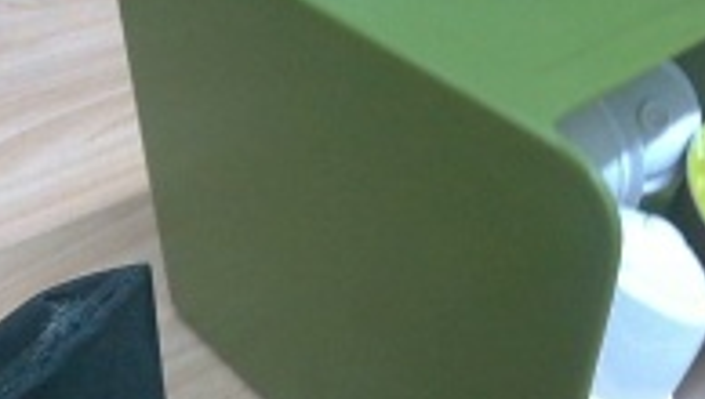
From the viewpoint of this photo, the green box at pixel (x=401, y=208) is 13.9 centimetres away.
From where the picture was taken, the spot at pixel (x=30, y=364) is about 7.2 centimetres away.
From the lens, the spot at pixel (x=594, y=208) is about 10.5 centimetres away.
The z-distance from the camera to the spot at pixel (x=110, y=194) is 30.2 centimetres.
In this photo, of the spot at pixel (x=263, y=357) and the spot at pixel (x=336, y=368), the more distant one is the spot at pixel (x=263, y=357).
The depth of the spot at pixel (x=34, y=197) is 29.9 centimetres.
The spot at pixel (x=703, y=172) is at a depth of 18.6 centimetres.
